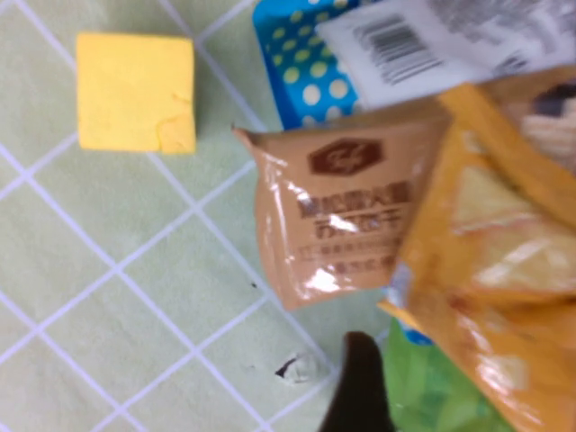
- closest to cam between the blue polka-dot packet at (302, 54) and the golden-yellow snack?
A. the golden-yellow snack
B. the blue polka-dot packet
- A. the golden-yellow snack
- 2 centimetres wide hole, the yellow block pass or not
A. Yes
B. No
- B. No
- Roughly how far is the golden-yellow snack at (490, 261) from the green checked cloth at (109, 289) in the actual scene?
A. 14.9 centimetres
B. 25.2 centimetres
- A. 14.9 centimetres
